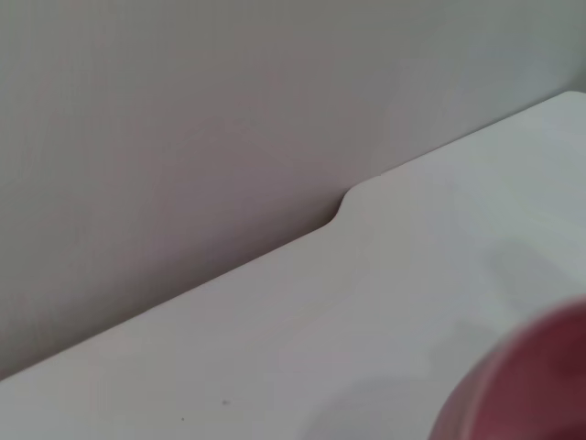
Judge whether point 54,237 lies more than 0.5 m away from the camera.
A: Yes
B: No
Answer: B
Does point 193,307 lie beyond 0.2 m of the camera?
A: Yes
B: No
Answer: A
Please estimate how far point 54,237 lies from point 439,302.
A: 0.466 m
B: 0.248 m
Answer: B
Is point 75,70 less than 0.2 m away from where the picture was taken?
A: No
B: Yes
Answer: A
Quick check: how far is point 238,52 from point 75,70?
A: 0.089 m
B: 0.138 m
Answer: A
